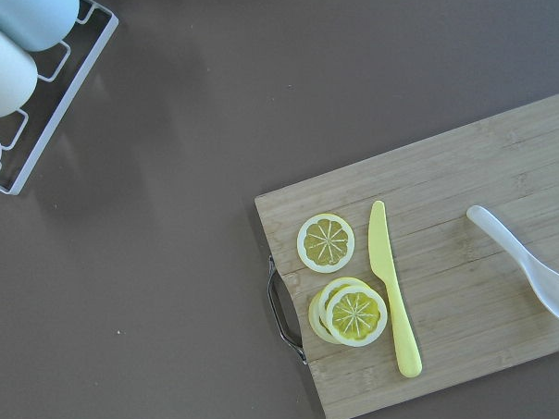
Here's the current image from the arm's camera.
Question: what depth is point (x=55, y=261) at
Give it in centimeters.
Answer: Roughly 47.5 cm.

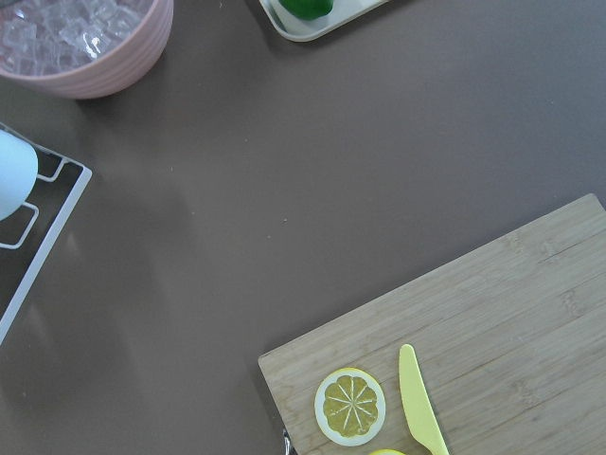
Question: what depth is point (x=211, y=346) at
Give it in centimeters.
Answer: Roughly 40.3 cm.

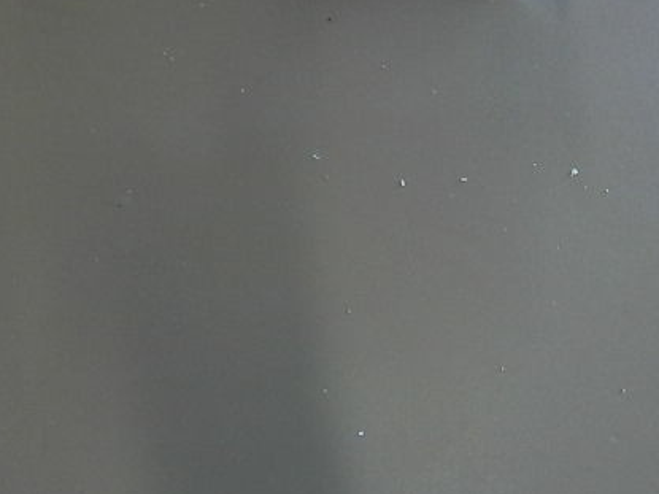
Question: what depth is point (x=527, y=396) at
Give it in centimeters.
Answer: Roughly 34.3 cm.

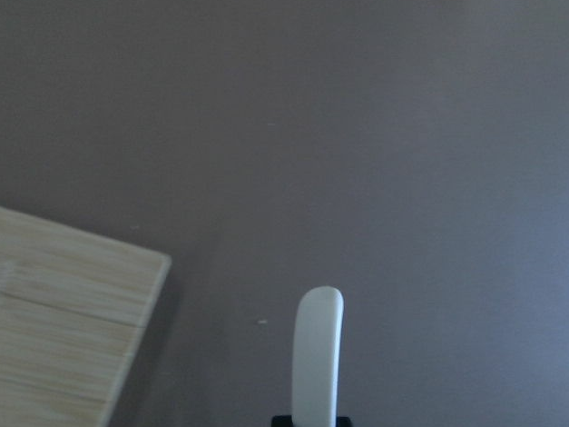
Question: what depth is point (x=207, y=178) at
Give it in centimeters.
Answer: Roughly 23.4 cm.

